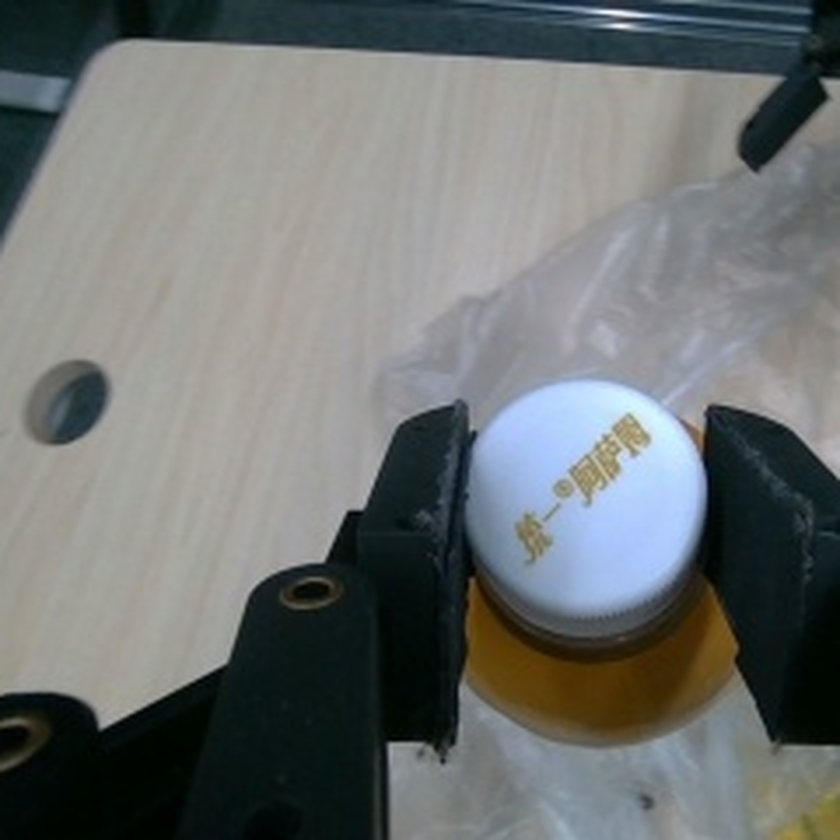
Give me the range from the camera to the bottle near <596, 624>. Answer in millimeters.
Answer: Roughly 90 mm from the viewpoint.
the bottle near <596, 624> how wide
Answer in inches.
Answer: roughly 1.0 in
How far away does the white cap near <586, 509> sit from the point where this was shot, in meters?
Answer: The depth is 0.091 m.
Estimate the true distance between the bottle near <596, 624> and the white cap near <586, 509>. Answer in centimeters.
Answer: Just about 1.4 cm.
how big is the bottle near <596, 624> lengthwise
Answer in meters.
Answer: It comes to about 0.050 m.
